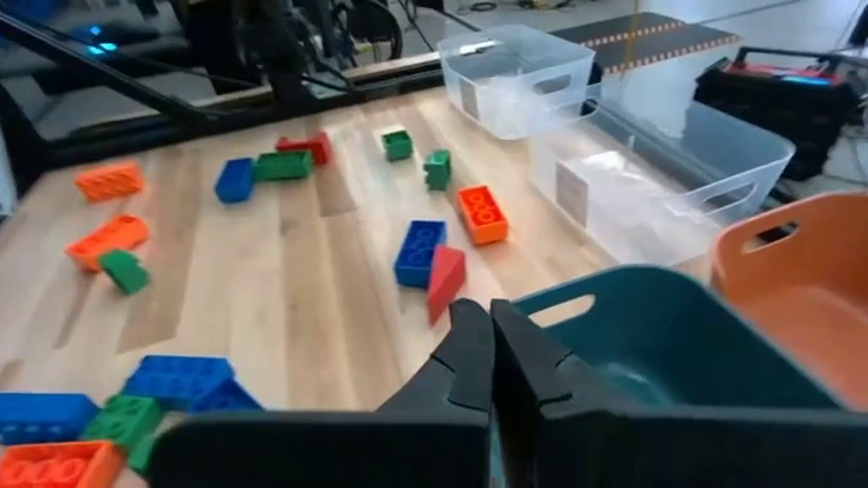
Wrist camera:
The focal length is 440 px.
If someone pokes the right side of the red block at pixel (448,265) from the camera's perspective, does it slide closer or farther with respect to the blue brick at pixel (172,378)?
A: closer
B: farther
A
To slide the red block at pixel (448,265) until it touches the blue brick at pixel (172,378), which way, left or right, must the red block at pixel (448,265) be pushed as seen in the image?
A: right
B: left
B
